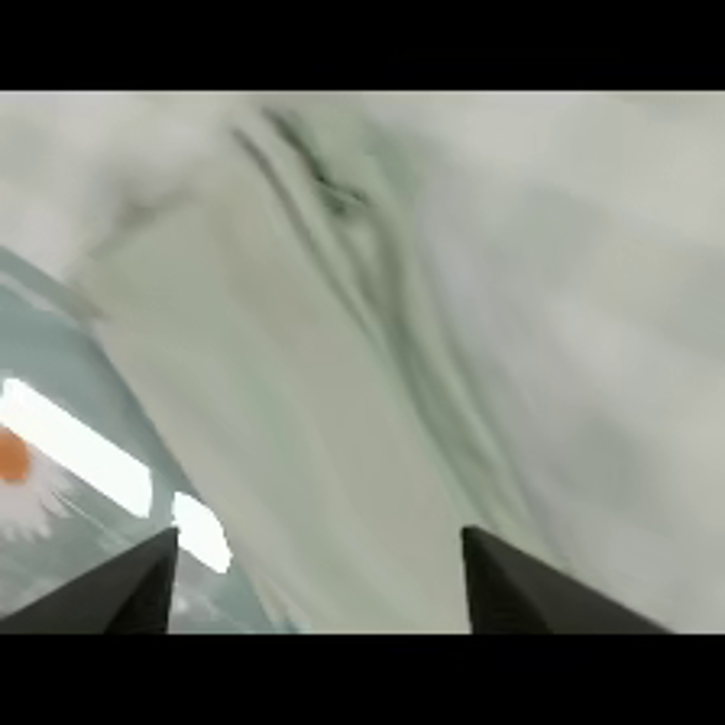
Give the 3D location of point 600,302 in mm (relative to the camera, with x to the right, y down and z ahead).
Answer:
(117, -41, 305)

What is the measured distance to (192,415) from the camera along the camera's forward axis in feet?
1.432

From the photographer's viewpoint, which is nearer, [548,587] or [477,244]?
[548,587]

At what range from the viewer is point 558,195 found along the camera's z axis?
304mm

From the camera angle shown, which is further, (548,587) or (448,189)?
(448,189)

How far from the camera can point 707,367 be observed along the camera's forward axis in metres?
0.289

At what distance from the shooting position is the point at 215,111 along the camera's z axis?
15.82 inches

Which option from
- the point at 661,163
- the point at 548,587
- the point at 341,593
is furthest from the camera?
the point at 341,593

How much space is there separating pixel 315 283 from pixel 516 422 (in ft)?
0.407

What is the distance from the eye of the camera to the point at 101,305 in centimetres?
45.8

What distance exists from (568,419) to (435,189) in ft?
0.384

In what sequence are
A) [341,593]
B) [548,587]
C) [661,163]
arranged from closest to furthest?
[548,587]
[661,163]
[341,593]

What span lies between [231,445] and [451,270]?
167mm

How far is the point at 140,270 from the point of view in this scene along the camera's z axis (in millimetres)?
440

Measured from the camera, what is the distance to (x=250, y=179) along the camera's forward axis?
39.3 cm

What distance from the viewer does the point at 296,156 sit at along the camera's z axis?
376 mm

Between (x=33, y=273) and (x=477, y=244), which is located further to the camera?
(x=33, y=273)

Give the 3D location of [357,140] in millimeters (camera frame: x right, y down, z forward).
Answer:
(21, -126, 358)

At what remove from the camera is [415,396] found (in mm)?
357

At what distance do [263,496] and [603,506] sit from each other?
18.4 cm

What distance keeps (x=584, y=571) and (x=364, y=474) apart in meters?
0.115

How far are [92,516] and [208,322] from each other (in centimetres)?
18.1

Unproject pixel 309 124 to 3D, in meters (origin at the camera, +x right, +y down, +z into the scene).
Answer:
(-0.003, -0.139, 0.370)
